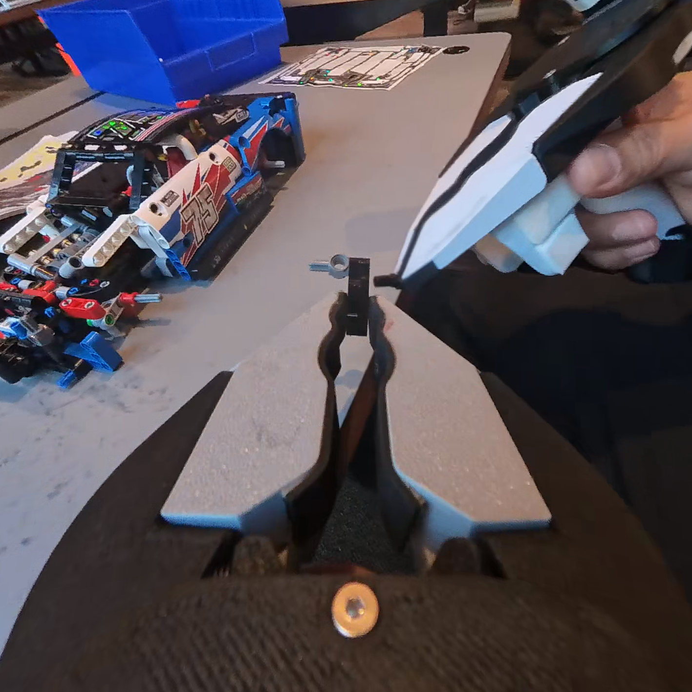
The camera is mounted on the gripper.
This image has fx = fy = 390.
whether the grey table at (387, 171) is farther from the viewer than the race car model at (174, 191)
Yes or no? Yes
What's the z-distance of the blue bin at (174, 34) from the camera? Around 69.0 centimetres
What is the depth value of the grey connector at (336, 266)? Around 15.5 centimetres
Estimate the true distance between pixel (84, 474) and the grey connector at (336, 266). Around 14.2 centimetres
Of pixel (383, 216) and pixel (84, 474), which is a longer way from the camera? Pixel (383, 216)
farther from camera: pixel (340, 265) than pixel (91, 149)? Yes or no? No
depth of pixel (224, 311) Around 23.2 centimetres
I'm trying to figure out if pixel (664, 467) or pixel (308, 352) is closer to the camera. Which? Pixel (308, 352)
